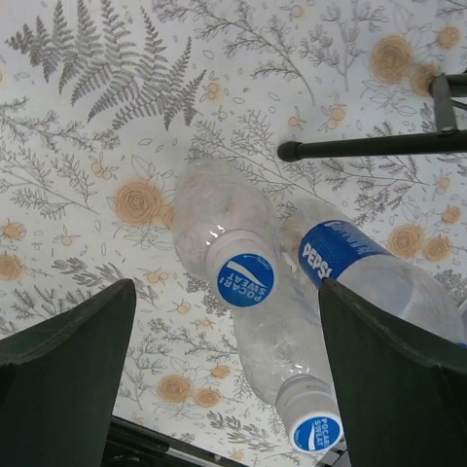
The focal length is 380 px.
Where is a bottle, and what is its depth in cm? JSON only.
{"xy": [322, 240], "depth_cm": 29.3}
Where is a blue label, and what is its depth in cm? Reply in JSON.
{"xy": [246, 276], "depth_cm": 16.1}
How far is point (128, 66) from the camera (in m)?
0.318
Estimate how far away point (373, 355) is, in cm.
9.3
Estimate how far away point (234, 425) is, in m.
0.466
